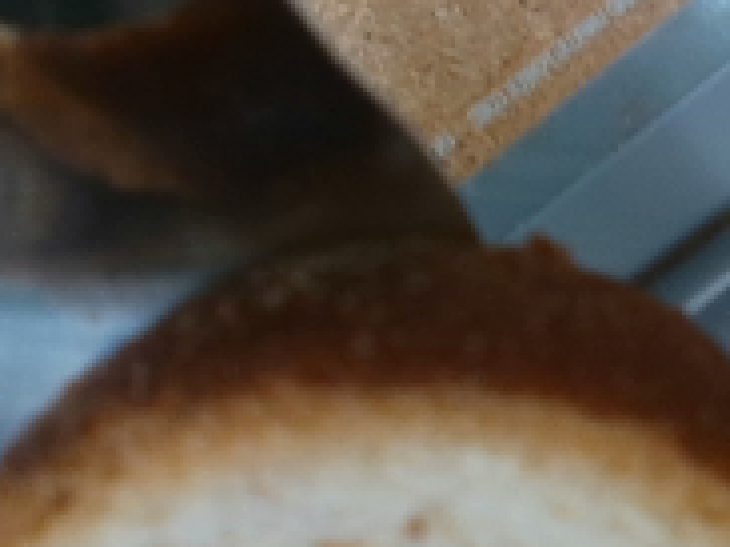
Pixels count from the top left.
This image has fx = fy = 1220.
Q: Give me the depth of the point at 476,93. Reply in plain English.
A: Looks like 220 mm.
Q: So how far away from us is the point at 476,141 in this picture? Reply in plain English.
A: It's about 221 mm away.
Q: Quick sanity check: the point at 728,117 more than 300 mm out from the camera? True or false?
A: False.
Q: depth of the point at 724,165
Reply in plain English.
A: Its depth is about 151 mm.
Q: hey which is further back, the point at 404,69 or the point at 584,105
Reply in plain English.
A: Probably the point at 404,69.
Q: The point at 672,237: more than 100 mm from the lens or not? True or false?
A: True.
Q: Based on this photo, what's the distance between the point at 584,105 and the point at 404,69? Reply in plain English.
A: Approximately 68 mm.
